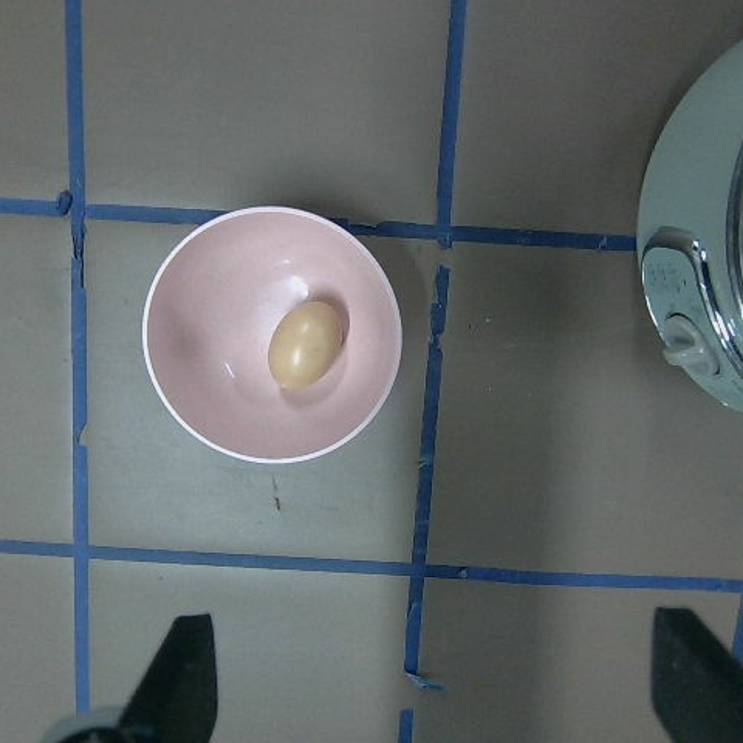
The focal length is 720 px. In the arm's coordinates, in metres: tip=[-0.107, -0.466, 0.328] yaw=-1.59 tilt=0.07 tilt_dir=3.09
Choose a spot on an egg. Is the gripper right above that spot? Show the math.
Egg: at (304, 347)
Going straight down, the gripper lands at: (395, 394)
Offset right in the picture ≈ -0.056 m
Offset up in the picture ≈ 0.022 m
Picture right, in the arm's axes = (cos(yaw), sin(yaw)) = (cos(-1.59), sin(-1.59)) = (-0.019, -1.000)
Picture up, in the arm's axes = (-sin(yaw), cos(yaw)) = (1.000, -0.019)
Move = offset right * picture right + offset up * picture up = -0.056 * (-0.019, -1.000) + 0.022 * (1.000, -0.019) = (0.023, 0.056) m
Target = tip + move = (-0.107, -0.466) + (0.023, 0.056) = (-0.084, -0.410) m
Distance to move = sqrt(0.023^2 + 0.056^2) = 0.061 m
Lined up (within 0.02 m)? 0.061 >= 0.02, so no
